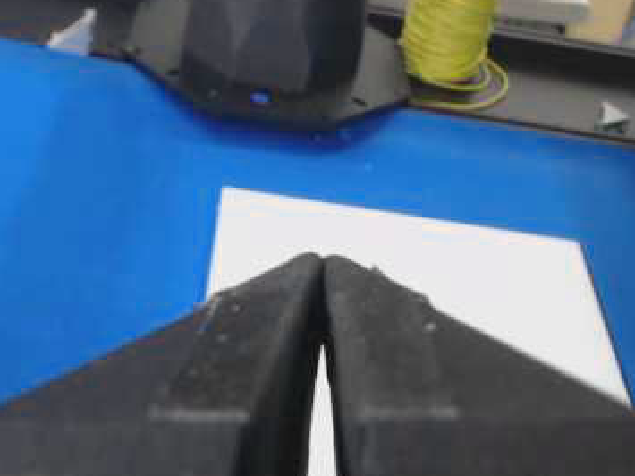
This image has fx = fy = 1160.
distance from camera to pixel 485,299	653 millimetres
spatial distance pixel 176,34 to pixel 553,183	274 millimetres
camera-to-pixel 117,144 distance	720 millimetres
